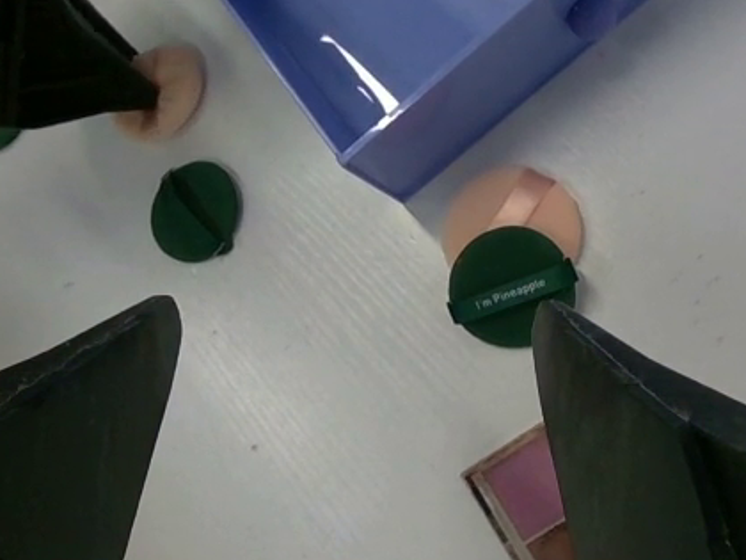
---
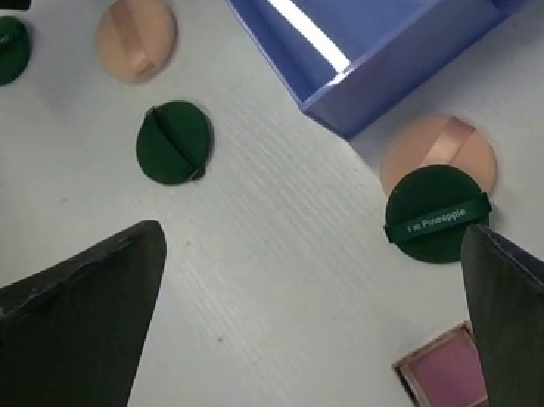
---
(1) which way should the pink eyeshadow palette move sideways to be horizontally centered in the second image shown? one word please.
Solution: left
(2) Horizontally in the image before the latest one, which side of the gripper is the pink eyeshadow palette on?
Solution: right
